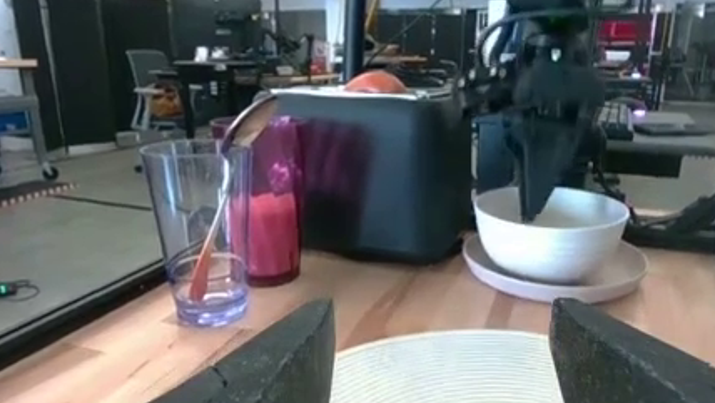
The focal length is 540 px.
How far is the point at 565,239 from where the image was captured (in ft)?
1.513

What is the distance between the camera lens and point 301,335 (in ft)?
0.282

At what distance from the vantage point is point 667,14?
4417 millimetres

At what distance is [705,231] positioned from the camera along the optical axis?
1.989ft

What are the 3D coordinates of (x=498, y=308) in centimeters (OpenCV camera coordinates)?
(12.8, 9.7, 47.8)

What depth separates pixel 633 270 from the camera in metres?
0.540

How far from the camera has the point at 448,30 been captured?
461.6 cm

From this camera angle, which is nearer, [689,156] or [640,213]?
[640,213]

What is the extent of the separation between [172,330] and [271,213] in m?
0.138

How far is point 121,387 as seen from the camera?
0.383 meters

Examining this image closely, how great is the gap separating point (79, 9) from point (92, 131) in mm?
1216

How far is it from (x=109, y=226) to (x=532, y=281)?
12.643 feet

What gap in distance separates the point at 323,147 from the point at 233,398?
0.525 m

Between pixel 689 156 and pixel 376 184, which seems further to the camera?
pixel 689 156

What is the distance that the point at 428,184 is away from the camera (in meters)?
0.551

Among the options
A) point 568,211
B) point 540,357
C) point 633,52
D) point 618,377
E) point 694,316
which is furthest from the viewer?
point 633,52

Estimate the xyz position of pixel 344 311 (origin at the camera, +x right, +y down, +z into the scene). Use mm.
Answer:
(-10, 99, 482)

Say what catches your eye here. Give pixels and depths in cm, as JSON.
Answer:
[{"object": "orange-handled spoon", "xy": [202, 271], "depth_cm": 45.9}]
